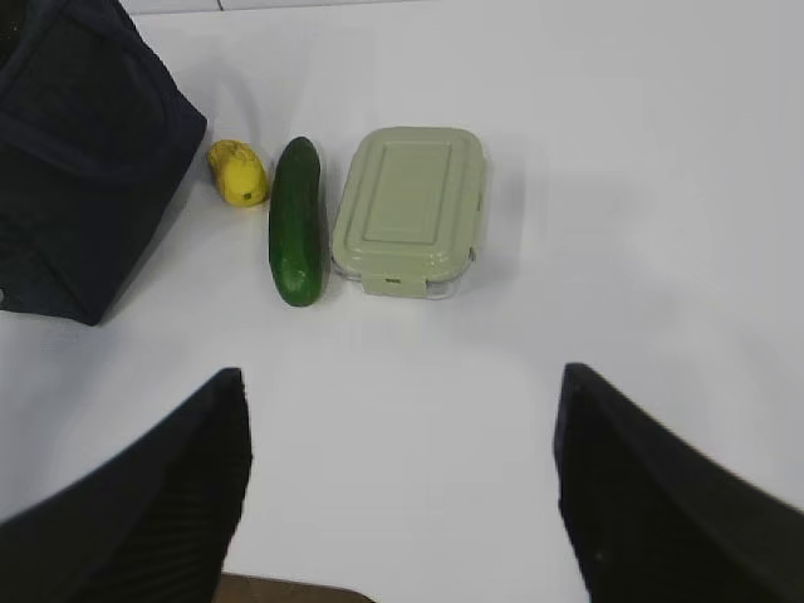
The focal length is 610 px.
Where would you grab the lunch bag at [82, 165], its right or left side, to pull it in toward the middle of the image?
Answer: Right.
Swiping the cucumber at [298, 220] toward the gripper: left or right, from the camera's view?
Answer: Right.
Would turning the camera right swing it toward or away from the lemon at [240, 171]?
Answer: Away from.
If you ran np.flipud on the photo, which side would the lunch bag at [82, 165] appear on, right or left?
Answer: Left.
